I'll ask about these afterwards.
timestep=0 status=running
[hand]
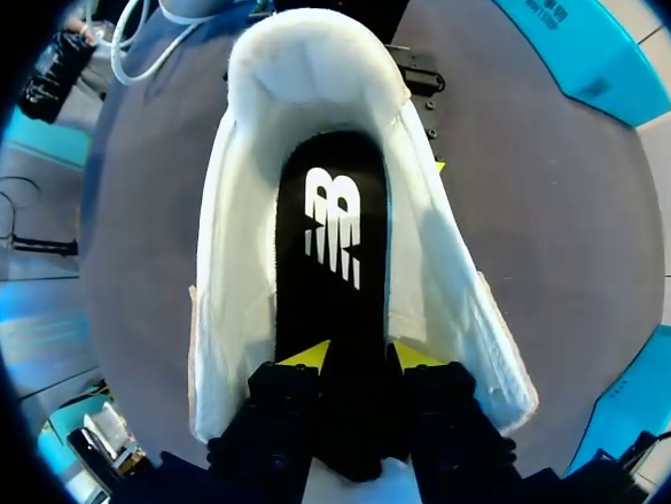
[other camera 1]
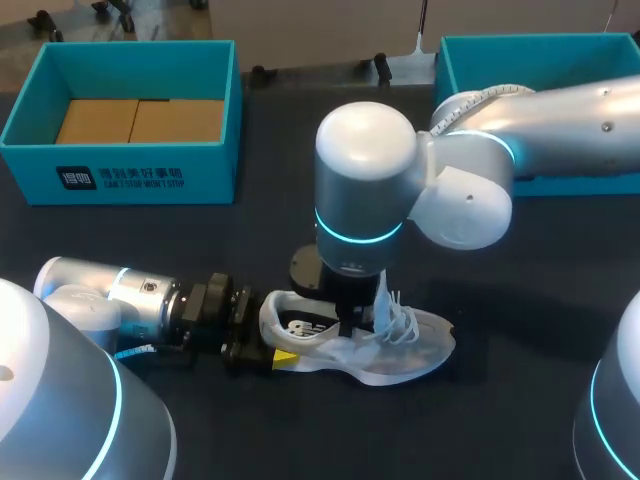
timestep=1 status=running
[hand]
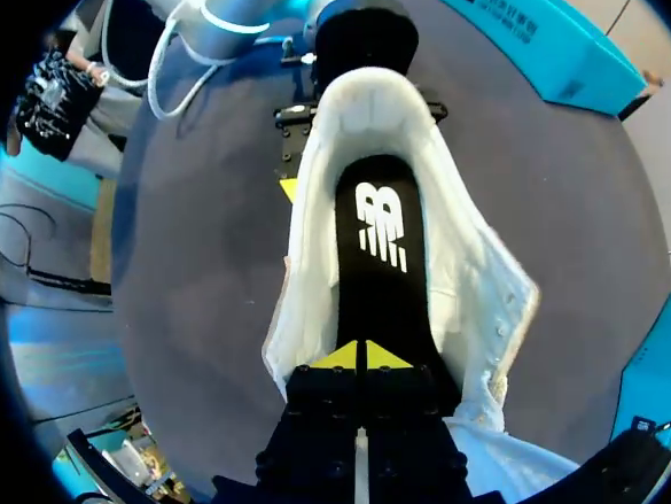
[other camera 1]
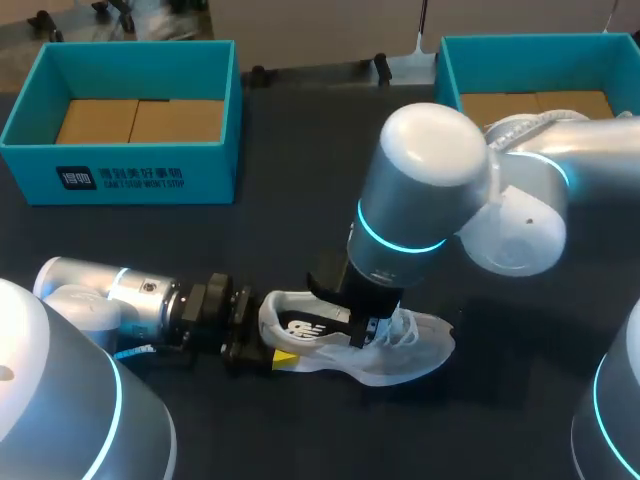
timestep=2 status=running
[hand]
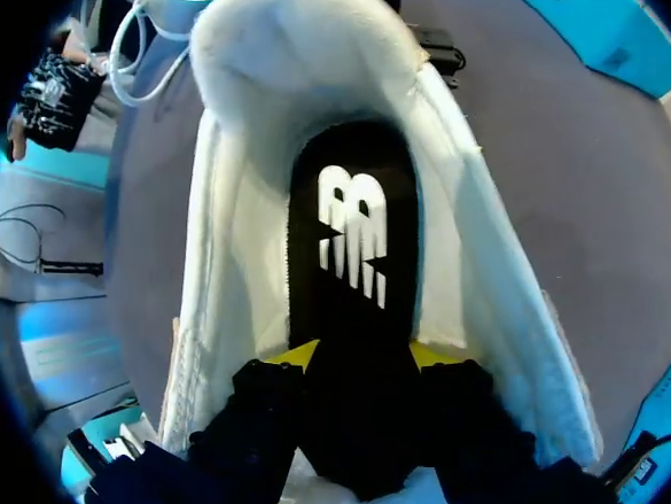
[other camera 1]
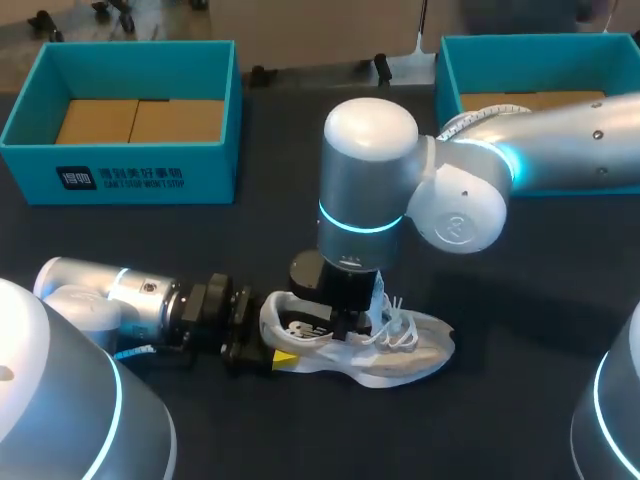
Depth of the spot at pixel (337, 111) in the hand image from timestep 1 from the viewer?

That's 9.3 cm.

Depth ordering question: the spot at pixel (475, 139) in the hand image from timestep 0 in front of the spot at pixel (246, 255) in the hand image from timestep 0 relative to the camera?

Nope

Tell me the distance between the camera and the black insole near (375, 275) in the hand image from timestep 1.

About 14.8 cm.

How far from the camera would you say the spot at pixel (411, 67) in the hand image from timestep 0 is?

10.4 cm or so.

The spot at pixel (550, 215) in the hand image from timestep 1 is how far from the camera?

Roughly 16.9 cm from the viewpoint.

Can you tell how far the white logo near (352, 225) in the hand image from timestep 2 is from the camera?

Approximately 9.8 cm.

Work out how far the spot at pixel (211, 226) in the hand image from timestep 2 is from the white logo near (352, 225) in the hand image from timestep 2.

I'd say 5.5 cm.

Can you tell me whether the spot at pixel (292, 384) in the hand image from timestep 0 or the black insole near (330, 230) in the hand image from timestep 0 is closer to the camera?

The spot at pixel (292, 384) in the hand image from timestep 0, it seems.

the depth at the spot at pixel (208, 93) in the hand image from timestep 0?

16.8 cm or so.

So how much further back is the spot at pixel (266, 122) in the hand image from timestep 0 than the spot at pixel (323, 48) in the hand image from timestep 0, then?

The spot at pixel (266, 122) in the hand image from timestep 0 is farther by 3.3 cm.

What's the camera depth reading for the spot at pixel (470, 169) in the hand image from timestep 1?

I'd say 18.7 cm.

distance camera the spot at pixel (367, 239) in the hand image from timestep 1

Depth: 15.1 cm.

